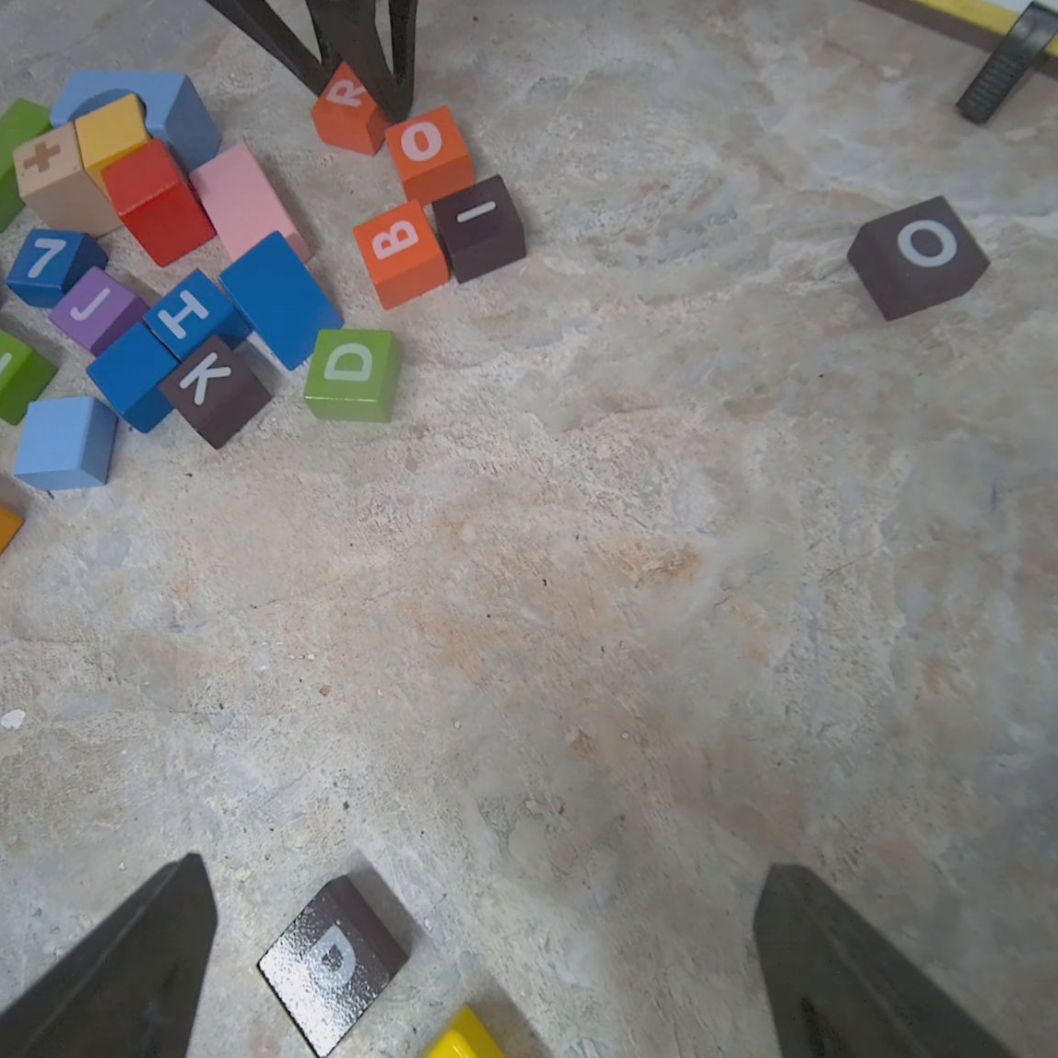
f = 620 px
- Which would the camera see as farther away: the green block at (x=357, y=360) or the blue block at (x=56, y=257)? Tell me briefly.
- The blue block, I'd say.
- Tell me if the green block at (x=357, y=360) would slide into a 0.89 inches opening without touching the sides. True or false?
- False.
